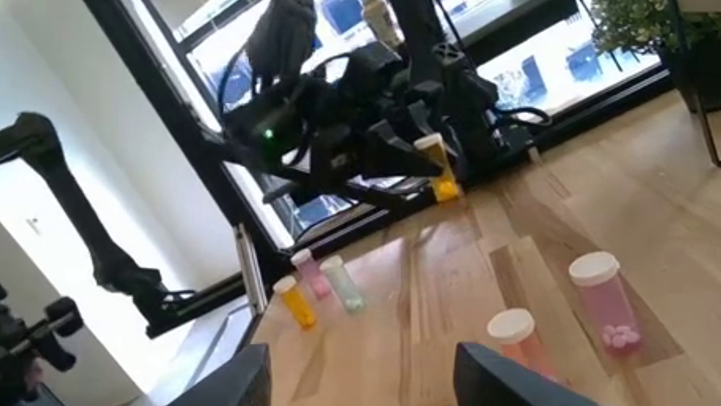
If only the right half of the picture were blacked out, would the white cap at (595, 267) be mostly blacked out too? yes
If the gripper moved sideways into the white cap at (595, 267), which side of the gripper, left or right, would trail behind the contact, as the camera sees it? left
